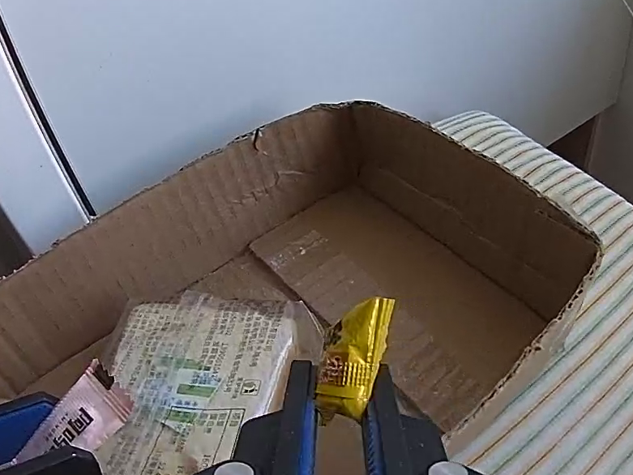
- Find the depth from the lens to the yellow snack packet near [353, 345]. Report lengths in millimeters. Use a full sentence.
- In this image, the depth of the yellow snack packet near [353, 345] is roughly 115 millimeters.
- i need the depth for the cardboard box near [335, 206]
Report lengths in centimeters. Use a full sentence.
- Looking through the camera, the cardboard box near [335, 206] is about 28.5 centimeters away.
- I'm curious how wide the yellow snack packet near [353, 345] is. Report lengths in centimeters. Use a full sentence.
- From the image, the width of the yellow snack packet near [353, 345] is estimated at 1.3 centimeters.
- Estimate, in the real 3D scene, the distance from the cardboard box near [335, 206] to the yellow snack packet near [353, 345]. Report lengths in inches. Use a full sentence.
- Measured in 3D, the distance from the cardboard box near [335, 206] to the yellow snack packet near [353, 345] is 7.0 inches.
